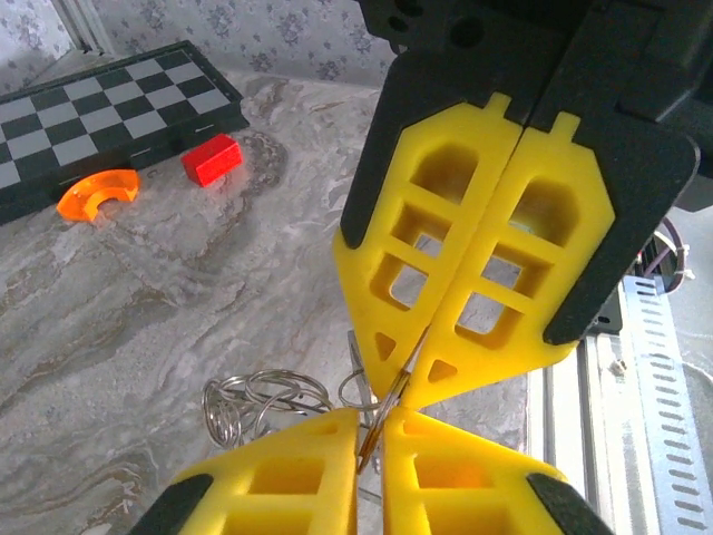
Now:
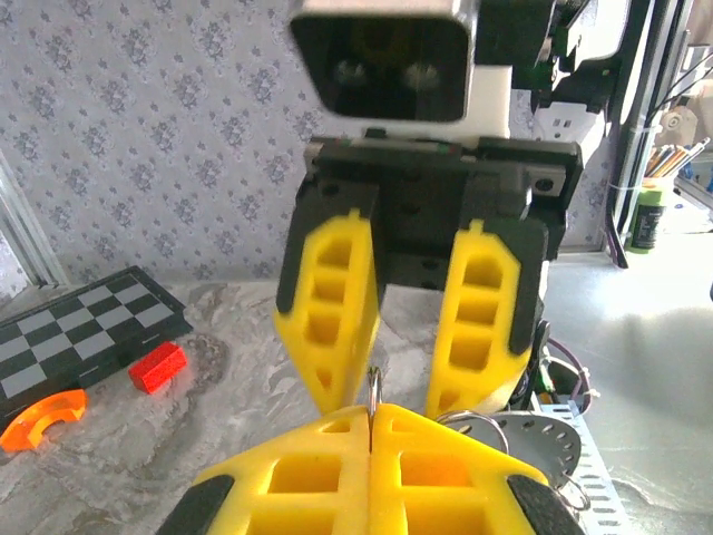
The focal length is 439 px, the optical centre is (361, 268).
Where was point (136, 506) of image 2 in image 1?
[190, 294]
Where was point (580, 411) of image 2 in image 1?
[666, 290]
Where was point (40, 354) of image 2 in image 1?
[90, 126]
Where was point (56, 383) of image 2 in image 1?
[108, 159]
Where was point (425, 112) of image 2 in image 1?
moved
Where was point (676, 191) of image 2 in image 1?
out of view
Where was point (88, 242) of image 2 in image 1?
[134, 4]
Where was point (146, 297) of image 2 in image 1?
[200, 79]
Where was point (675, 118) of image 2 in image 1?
out of view
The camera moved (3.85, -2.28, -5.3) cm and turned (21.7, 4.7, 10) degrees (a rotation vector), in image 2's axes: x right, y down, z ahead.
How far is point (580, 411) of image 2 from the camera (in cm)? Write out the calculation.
Match in image 1: (666, 290)
Lens distortion: small
With the camera's turn undone = (666, 290) rotated by (-21.7, -4.7, -10) degrees = (648, 408)
Shift in x = 648 - 580 = 68 px
Pixels from centre = 648 - 361 = 287 px
Depth = (focal length × move right - pixels from centre × move ahead) / shift = (439 × 3.85 - 287 × (-5.3)) / 68 = (1690.15 - (-1521.1)) / 68 = 3211.25 / 68 = 47.2 cm
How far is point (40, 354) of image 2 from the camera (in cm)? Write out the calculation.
Match in image 1: (90, 126)
Lens distortion: small
With the camera's turn undone = (90, 126) rotated by (-21.7, -4.7, -10) degrees = (40, 346)
Shift in y = 346 - 354 = -8 px, too small to triangulate
Estimated depth ≈ 54.3 cm
